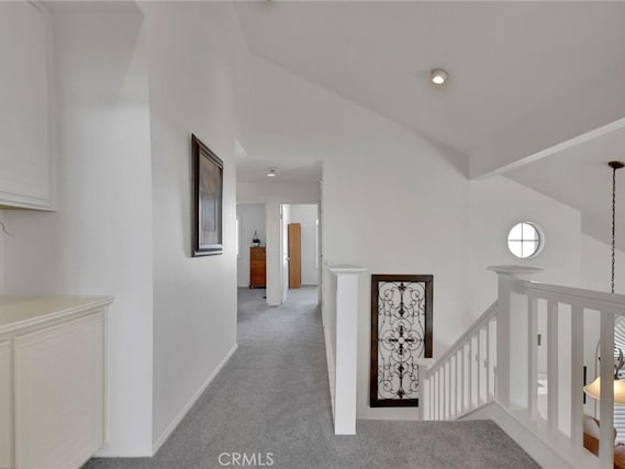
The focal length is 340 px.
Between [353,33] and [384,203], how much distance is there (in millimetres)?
2137

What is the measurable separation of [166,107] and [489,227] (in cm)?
413

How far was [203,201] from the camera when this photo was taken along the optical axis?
2.52 metres

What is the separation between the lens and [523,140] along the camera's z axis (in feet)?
10.5

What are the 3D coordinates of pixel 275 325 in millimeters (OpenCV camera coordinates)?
(-502, 1231, 4657)

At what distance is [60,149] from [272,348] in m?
2.63

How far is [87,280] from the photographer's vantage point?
1.79 meters

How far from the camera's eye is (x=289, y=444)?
193cm

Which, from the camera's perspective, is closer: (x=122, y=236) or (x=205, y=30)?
(x=122, y=236)

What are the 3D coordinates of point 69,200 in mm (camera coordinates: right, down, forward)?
(-1247, -175, 1788)

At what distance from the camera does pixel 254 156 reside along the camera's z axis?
14.6 feet

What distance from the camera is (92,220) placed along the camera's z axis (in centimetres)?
179

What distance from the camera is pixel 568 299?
1552 millimetres

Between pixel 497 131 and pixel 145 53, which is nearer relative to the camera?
pixel 145 53

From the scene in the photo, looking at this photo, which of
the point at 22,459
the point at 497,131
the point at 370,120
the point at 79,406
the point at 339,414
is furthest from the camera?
the point at 370,120

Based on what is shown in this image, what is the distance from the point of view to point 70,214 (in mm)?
1789

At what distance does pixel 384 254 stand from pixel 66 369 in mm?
3679

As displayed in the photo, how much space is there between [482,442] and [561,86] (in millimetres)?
2490

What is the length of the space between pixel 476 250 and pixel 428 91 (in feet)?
7.27

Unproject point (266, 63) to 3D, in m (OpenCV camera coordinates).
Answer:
(-0.58, -2.16, 4.35)

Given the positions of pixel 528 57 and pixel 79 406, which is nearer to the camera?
pixel 79 406

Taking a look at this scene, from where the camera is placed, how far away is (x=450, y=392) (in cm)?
293

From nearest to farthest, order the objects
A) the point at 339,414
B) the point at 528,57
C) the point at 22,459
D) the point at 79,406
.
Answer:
the point at 22,459, the point at 79,406, the point at 339,414, the point at 528,57
